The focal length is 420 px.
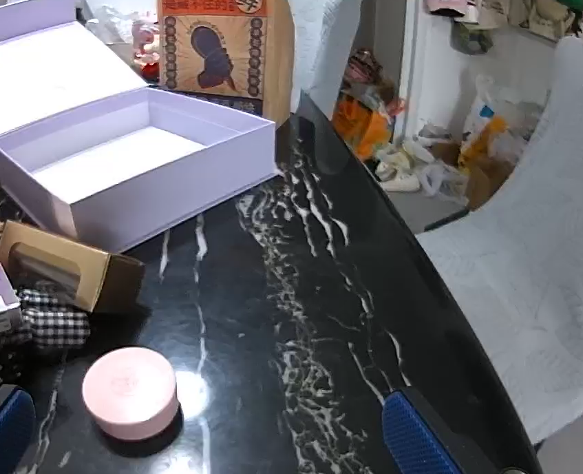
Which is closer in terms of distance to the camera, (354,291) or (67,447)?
(67,447)

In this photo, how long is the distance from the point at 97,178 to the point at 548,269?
0.73m

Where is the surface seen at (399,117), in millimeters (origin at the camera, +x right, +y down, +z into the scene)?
(586, -626, 2138)

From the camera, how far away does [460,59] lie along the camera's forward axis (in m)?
2.00

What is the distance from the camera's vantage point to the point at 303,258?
1.065 ft

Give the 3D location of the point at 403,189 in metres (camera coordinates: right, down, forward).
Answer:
(0.544, -0.228, 1.999)

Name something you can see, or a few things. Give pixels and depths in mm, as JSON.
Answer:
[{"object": "round pink tin", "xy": [132, 403], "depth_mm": 184}, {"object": "black marble desk", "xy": [287, 275], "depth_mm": 306}]

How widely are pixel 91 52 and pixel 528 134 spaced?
2.08 m

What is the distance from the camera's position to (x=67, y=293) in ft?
0.76

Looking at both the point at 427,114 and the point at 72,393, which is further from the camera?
the point at 427,114

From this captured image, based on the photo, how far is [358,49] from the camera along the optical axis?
262.0cm

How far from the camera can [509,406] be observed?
0.728ft

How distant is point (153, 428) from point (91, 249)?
4.27 inches

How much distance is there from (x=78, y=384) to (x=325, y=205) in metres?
0.26

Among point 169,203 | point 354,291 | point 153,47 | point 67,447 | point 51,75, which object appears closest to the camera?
point 67,447

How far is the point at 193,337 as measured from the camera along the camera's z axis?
0.25 meters

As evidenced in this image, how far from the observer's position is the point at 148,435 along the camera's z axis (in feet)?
0.60

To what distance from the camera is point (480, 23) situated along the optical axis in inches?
70.81
